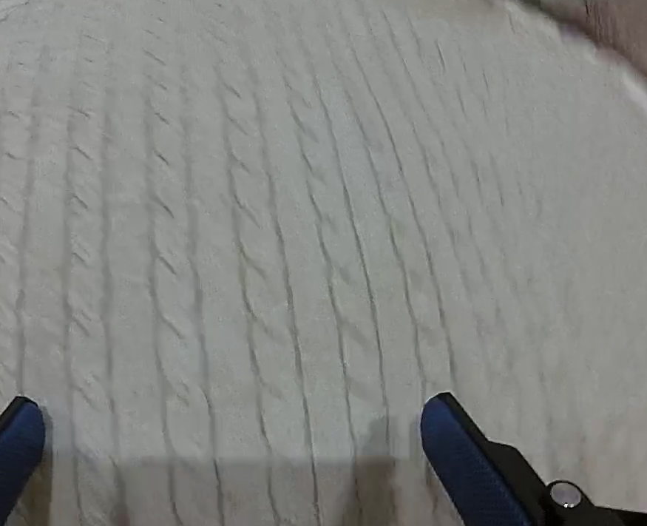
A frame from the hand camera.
From the camera's viewpoint, the farther of the spot at pixel (448,413) and the spot at pixel (176,129) is the spot at pixel (176,129).
In this image, the depth of the spot at pixel (220,382) is roughly 0.134 metres.
The depth of the spot at pixel (502,500) is 0.079 metres.
